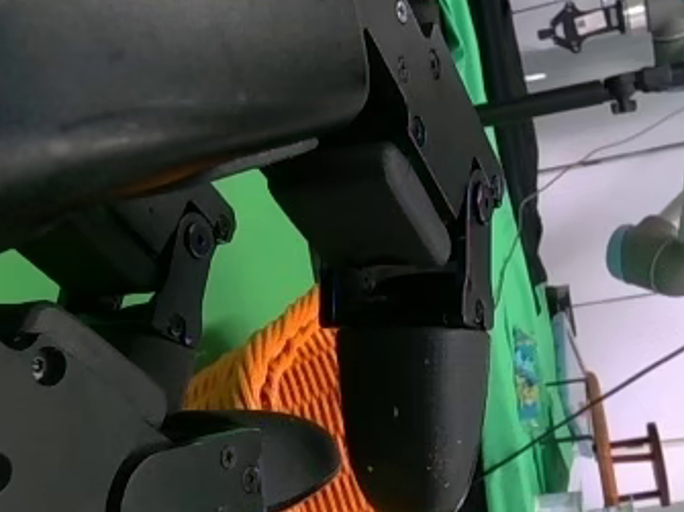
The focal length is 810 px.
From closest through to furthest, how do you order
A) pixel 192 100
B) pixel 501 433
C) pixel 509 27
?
pixel 192 100 → pixel 501 433 → pixel 509 27

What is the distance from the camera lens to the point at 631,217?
188.1cm

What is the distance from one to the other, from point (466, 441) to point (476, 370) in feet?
0.039

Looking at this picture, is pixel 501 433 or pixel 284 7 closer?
pixel 284 7

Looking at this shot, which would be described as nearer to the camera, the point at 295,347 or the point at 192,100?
the point at 192,100

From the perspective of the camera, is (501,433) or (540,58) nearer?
(501,433)

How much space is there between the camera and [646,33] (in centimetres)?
136.5

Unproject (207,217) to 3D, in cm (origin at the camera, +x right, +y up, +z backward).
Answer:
(-2.6, 0.7, -15.6)

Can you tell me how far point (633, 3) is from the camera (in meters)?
1.341

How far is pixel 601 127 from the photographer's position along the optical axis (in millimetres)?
1850

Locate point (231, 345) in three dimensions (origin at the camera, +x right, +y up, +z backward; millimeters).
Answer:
(-62, -51, -450)

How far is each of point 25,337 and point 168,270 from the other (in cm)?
5.7

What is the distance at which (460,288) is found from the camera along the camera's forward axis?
12.8 cm

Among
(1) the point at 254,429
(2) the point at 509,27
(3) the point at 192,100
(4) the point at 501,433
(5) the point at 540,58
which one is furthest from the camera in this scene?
(5) the point at 540,58

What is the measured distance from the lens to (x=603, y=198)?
6.203ft

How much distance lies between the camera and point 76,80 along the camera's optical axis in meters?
0.067

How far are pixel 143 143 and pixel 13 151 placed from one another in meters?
0.013

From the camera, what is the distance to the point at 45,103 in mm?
65

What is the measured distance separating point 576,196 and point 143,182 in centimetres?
192.5

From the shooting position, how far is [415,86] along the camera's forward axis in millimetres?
115

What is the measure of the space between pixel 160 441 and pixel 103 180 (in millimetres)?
44

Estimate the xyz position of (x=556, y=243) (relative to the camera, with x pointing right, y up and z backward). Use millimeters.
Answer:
(527, 29, -1950)

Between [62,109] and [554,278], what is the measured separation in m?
1.994
